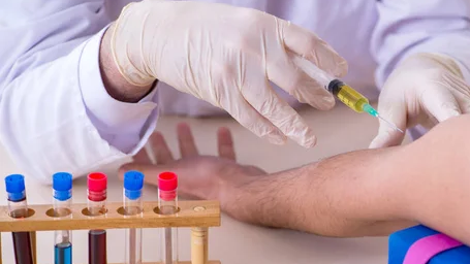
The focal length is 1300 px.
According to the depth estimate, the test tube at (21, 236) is 104.5 centimeters from the camera.
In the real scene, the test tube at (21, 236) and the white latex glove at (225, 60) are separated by 22.3 centimeters, point to point.
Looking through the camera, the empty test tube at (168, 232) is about 107.6 centimeters away.
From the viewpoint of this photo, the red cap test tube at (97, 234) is 105.2 centimeters away.
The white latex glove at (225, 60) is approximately 8.6 centimeters in width.
